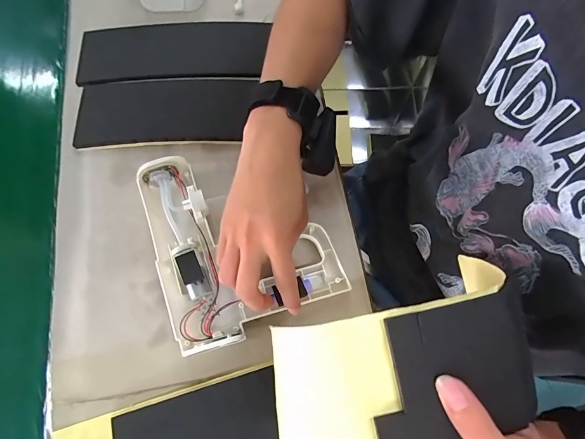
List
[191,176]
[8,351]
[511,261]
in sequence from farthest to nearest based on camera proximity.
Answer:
[8,351] → [191,176] → [511,261]

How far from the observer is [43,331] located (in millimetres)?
933

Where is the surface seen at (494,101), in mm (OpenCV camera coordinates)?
(162, -95, 282)

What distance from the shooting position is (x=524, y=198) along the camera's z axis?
0.28 m

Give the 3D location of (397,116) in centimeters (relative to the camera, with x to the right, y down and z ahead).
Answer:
(37.2, -36.6, 124.8)

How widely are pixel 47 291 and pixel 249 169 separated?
0.92 metres

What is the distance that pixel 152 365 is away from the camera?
363mm

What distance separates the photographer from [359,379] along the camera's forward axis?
0.23m

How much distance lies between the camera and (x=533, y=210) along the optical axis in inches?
10.87

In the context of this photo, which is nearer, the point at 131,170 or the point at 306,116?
the point at 306,116

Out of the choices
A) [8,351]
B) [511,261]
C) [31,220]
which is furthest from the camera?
[31,220]

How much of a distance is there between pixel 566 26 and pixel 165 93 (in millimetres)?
428

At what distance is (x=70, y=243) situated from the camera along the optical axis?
1.260ft

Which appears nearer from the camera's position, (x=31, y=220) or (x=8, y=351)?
(x=8, y=351)

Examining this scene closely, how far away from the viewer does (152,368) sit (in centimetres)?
36.2

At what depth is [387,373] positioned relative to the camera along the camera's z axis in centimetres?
23.1

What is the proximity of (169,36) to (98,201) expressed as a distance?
0.26 m

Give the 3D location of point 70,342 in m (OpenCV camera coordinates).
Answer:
(-0.228, 0.126, 0.361)

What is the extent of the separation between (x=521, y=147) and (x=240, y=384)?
0.33 metres

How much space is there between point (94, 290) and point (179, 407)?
15.3cm

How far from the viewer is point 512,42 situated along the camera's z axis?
0.25 meters

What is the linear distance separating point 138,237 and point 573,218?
40.5 cm

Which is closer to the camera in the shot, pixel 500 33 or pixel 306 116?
pixel 500 33
